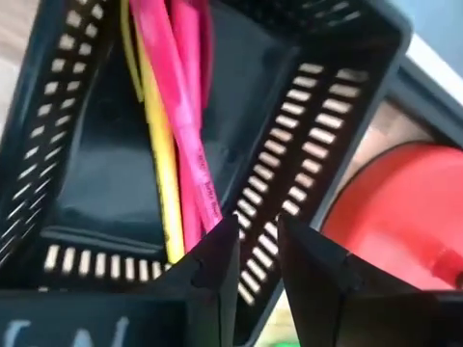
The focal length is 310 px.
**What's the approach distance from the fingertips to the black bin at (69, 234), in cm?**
The black bin at (69, 234) is 3.1 cm ahead.

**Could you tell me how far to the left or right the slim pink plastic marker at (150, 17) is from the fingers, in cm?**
4.0 cm left or so.

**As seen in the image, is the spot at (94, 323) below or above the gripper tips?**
The spot at (94, 323) appears below the gripper tips in the image.

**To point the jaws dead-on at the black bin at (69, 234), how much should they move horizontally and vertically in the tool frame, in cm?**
It's 8.6 cm left and 2.0 cm down.

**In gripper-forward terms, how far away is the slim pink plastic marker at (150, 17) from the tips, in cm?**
Estimated 2.9 cm.

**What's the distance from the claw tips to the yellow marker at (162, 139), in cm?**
6.1 cm from the fingertips.

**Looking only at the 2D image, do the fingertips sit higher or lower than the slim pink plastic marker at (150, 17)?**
In the 2D image, the fingertips appear lower than the slim pink plastic marker at (150, 17).

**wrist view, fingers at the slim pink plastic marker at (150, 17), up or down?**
Up, as the camera sees it.

